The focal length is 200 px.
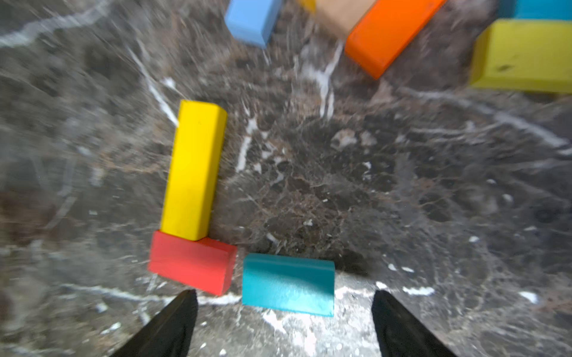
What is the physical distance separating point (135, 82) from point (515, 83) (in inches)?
10.27

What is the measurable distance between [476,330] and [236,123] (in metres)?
0.200

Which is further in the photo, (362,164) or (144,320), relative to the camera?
(144,320)

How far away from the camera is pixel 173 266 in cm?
14.4

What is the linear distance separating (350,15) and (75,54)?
236mm

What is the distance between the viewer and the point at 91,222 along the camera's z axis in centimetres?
17.7

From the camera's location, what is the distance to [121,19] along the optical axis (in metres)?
0.171

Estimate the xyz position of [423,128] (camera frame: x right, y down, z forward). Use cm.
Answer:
(8.9, -3.3, 12.8)

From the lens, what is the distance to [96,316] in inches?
6.90

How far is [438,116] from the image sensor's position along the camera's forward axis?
0.414 feet

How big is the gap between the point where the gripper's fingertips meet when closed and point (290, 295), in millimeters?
34

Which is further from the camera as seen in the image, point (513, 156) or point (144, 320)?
point (144, 320)

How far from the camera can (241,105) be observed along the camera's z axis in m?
0.151

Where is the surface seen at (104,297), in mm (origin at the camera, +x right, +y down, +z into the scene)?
(-155, 93, 174)

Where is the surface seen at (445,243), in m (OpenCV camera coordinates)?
(0.101, 0.035, 0.125)

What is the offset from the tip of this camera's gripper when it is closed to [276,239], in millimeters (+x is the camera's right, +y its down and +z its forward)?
(-6, -12, 50)

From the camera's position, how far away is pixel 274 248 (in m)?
0.145

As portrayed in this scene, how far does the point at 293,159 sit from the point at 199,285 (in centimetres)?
10.6

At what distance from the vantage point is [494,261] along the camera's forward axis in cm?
12.0

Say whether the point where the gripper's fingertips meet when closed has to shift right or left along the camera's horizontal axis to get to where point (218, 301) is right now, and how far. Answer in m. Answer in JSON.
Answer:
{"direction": "left", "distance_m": 0.050}

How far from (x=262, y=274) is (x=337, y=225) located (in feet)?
0.191

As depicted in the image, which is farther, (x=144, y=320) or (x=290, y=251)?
(x=144, y=320)

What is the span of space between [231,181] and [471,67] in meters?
0.171

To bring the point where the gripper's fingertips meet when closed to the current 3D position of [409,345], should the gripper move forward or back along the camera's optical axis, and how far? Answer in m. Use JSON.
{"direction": "back", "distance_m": 0.026}

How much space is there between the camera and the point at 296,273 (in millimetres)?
124
